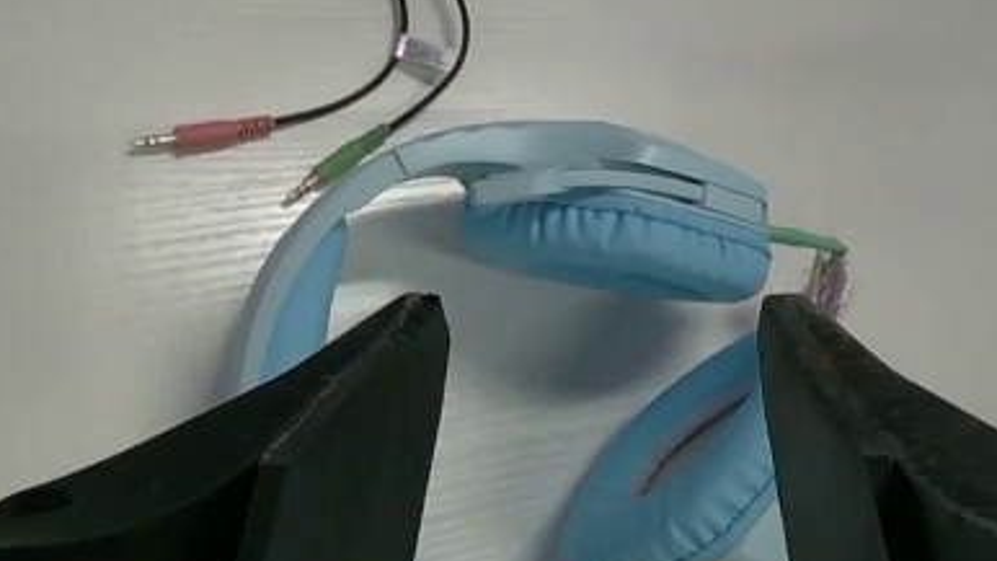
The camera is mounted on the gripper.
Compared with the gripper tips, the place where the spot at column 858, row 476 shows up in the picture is lower.
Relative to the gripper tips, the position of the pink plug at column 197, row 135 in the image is higher.
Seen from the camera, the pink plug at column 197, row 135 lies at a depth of 35.5cm.
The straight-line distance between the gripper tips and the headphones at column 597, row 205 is 18.1cm.
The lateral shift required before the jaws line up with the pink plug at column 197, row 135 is 14.9cm to the left.
